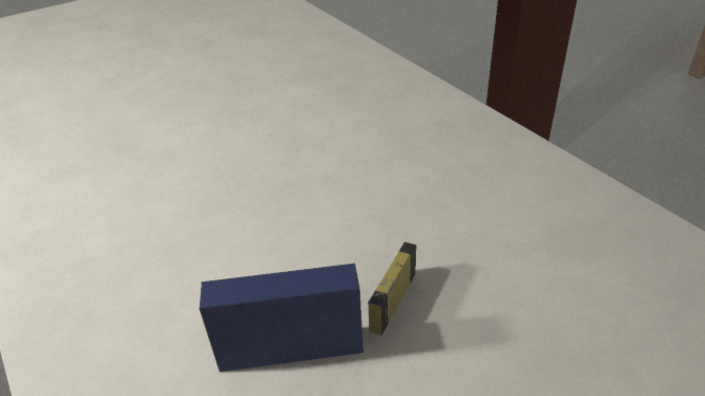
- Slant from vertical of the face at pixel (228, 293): 90°
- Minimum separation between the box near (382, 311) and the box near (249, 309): 0.8 cm
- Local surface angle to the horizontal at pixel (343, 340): 90°
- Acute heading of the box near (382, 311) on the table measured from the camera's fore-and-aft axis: 27°
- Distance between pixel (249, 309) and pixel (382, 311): 11.2 cm
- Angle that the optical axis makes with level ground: 37°
